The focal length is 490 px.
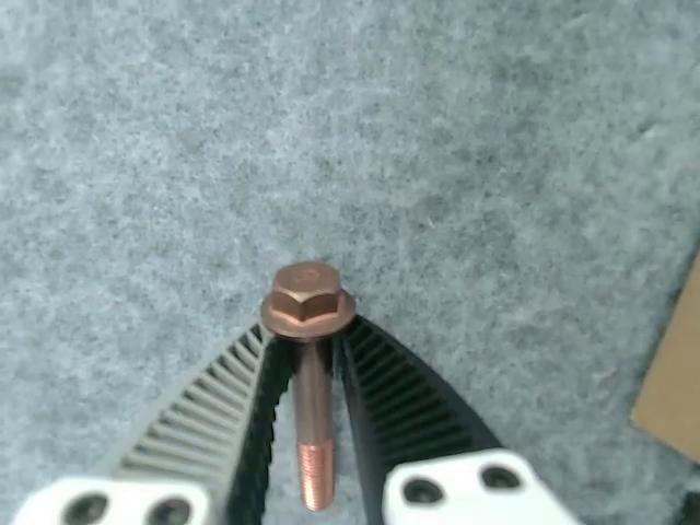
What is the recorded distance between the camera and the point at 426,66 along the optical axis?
0.409 ft

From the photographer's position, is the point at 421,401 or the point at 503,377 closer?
the point at 421,401

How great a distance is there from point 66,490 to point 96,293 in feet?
0.215

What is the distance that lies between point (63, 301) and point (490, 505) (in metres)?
0.110

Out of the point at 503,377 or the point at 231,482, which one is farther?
the point at 503,377

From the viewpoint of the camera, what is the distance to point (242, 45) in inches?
4.74

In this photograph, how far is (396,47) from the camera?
124mm

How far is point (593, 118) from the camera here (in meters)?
0.129

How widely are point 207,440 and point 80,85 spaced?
9.0cm

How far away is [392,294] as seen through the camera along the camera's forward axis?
0.131 meters

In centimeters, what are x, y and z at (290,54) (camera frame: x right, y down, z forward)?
(-1.5, -5.2, 12.2)

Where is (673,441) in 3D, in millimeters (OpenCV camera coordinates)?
(82, 44, 124)

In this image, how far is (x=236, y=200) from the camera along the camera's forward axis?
125 mm

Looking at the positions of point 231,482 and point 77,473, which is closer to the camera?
point 231,482

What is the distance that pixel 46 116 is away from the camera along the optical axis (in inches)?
4.68

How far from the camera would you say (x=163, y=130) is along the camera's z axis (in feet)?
0.398

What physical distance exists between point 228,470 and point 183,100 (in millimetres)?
87

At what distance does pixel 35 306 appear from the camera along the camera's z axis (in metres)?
0.125

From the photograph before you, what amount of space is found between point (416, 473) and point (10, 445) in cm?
11.4

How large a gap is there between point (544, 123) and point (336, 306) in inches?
2.90

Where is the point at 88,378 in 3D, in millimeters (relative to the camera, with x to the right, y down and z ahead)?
(-67, 29, 128)
